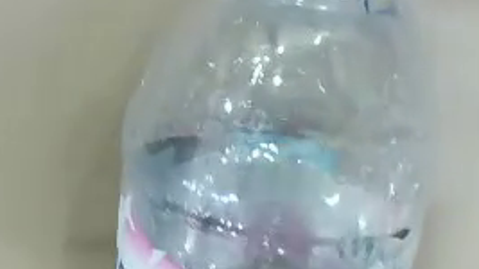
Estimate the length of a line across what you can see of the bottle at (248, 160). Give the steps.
Actual span ≈ 4.9 cm
Edges: (123, 154), (422, 169)
Span in the image = √((422 − 123)² + (169 − 154)²) = 299 px
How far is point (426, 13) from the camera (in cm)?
13.5
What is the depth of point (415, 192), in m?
0.10
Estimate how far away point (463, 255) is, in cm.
15.4
